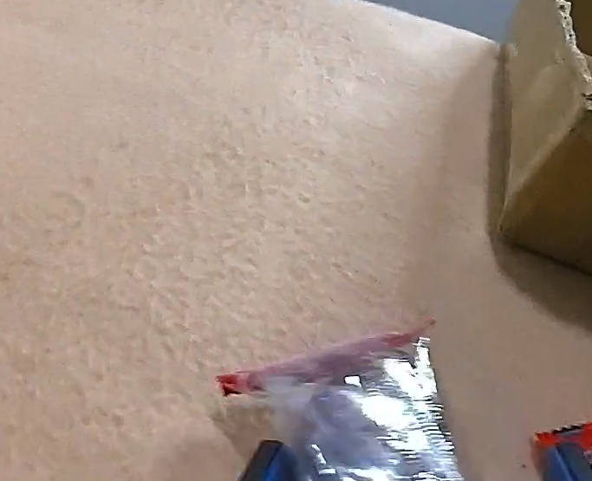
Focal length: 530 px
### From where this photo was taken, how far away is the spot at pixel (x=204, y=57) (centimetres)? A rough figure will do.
21 cm or so.

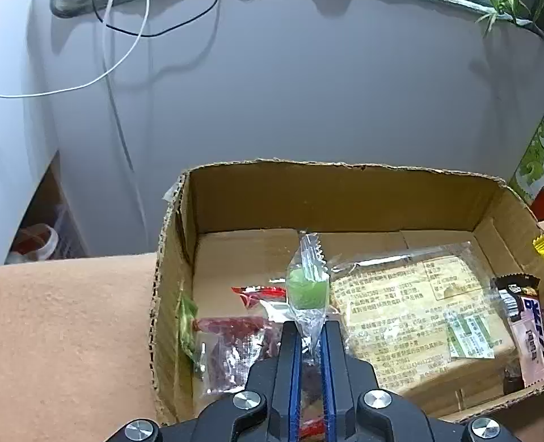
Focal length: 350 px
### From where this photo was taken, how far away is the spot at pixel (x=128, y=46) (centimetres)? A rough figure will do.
48 cm or so.

